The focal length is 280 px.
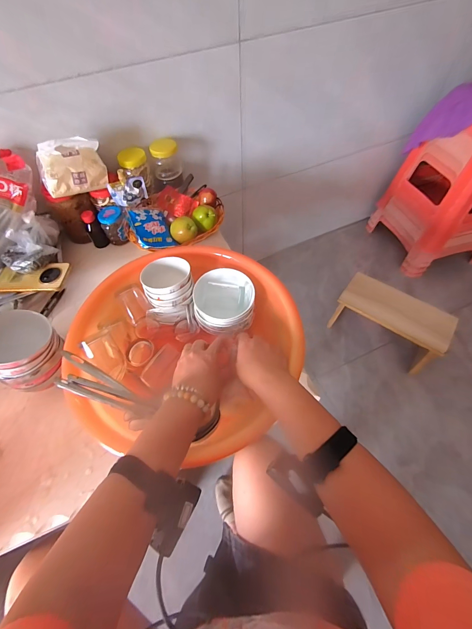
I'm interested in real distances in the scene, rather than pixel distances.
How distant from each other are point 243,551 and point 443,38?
4.740 feet

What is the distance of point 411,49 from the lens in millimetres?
843

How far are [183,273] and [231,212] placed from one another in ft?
1.93

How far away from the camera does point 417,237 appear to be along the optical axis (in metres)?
1.20

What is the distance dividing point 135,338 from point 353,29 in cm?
98.2

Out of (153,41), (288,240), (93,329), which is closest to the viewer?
(93,329)

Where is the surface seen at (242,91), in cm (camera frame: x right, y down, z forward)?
(1.5, -60.4, 71.9)

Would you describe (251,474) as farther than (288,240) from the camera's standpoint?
No

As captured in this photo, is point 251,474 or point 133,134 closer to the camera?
point 251,474

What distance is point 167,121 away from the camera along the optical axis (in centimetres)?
70.1

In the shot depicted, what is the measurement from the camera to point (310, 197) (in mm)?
1192

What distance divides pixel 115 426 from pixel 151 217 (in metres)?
0.50

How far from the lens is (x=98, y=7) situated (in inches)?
19.47

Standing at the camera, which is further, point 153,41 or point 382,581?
point 153,41

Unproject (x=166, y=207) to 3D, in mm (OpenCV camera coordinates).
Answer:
(-179, -276, 689)

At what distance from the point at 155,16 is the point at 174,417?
78.6cm

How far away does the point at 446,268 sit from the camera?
1.25 m

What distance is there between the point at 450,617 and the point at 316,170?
1172mm

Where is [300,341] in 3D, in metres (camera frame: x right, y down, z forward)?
(0.099, 0.039, 0.450)

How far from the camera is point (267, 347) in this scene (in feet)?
1.44

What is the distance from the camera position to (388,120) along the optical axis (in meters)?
1.05

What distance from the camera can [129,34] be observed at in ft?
1.79

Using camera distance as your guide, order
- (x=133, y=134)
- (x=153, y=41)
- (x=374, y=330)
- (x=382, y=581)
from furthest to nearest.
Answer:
(x=374, y=330), (x=133, y=134), (x=153, y=41), (x=382, y=581)
